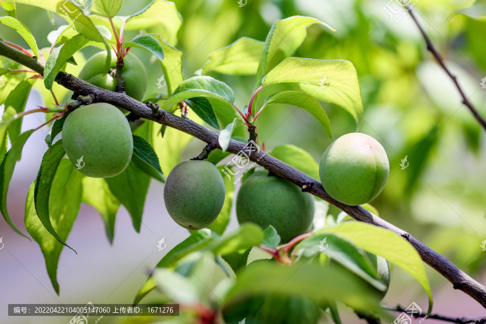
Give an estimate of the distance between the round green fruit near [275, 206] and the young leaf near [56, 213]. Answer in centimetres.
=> about 10.9cm
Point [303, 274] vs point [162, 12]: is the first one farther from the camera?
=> no
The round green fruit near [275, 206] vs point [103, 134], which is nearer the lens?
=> point [103, 134]
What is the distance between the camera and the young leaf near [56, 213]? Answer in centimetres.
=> about 26.2cm
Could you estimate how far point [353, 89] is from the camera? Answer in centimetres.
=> about 24.1cm
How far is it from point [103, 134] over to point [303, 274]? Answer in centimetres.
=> about 10.2cm
